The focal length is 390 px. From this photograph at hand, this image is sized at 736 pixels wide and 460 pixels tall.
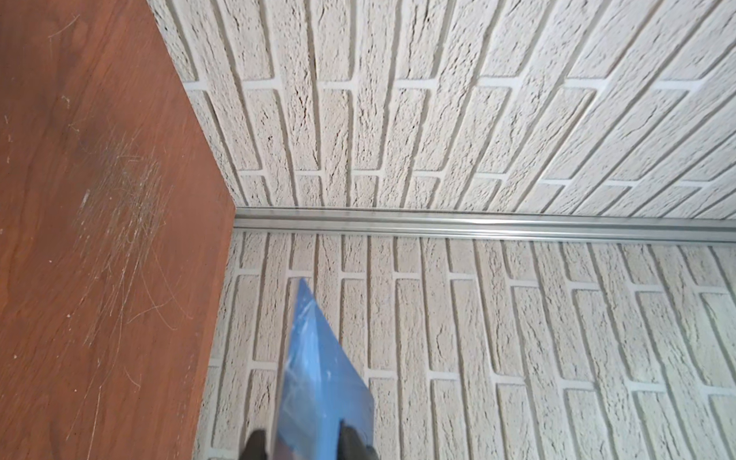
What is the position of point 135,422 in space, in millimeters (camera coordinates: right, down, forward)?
(-228, 176, 350)

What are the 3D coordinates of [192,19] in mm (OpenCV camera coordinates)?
(-185, -206, 377)

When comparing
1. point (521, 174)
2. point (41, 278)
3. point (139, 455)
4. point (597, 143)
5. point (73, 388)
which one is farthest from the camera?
point (521, 174)

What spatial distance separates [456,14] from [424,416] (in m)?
0.49

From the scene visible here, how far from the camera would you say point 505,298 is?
681 mm

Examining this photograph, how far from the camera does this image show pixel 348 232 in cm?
70.5

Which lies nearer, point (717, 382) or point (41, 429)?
point (41, 429)

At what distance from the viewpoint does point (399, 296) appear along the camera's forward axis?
26.25 inches

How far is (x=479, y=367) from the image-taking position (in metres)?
0.63

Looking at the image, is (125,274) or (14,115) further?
(125,274)

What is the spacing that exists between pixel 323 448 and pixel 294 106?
0.45 metres

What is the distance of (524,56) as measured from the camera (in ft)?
1.45

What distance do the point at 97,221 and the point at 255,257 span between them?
40.1 centimetres

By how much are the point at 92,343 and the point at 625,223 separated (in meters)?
0.79

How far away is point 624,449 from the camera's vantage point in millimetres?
594

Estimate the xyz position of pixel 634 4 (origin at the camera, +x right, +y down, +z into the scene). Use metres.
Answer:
(0.242, -0.196, 0.400)

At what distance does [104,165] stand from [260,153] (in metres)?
0.28

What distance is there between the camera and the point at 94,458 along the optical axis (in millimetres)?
289

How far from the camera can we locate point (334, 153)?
56.7 centimetres

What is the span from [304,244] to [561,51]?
1.489 feet

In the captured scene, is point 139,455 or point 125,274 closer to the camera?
point 125,274

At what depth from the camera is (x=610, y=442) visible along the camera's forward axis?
1.956ft

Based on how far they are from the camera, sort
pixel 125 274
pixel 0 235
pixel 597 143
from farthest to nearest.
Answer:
pixel 597 143
pixel 125 274
pixel 0 235
